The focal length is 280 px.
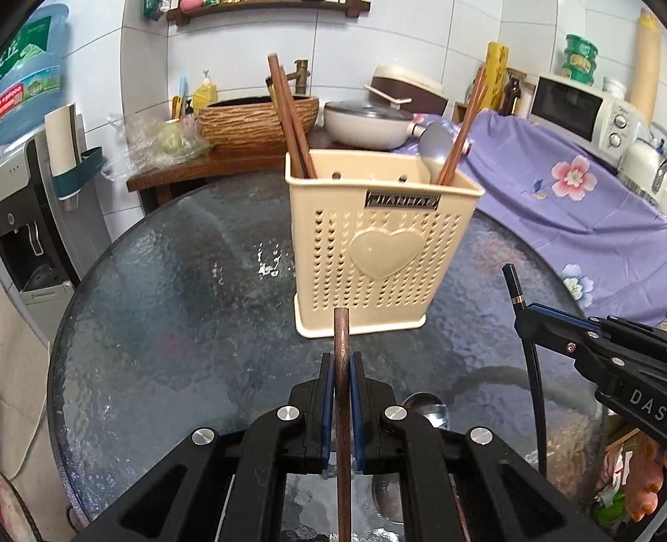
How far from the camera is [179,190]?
726 millimetres

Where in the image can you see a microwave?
(578, 110)

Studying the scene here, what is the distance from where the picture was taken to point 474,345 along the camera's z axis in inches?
10.33

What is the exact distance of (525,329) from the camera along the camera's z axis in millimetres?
125

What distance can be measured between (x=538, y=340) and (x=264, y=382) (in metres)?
0.209

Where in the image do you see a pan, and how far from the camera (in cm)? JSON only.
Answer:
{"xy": [366, 124], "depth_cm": 69.3}

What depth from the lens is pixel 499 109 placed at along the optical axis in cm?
85.1

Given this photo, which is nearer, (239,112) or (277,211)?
(277,211)

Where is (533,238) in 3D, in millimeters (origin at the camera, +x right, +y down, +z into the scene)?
(560, -101, 628)

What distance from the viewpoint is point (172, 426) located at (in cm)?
17.5

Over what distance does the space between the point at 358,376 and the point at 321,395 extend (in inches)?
0.67

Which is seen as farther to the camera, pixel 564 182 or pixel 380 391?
pixel 564 182

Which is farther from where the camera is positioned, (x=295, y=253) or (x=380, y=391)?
(x=295, y=253)

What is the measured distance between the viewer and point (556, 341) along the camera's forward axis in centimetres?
10.4

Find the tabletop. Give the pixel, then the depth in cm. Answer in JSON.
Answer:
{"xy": [172, 301], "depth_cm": 28.2}

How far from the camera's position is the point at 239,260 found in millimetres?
345

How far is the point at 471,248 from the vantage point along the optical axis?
408mm

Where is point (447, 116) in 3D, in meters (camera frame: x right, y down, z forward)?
(0.549, -0.775, 1.128)

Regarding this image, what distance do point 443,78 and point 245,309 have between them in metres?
1.331

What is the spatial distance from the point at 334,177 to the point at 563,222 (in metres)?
0.724

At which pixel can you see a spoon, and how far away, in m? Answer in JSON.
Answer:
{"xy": [434, 146], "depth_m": 0.211}

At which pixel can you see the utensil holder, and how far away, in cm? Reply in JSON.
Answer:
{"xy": [371, 252], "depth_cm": 20.0}
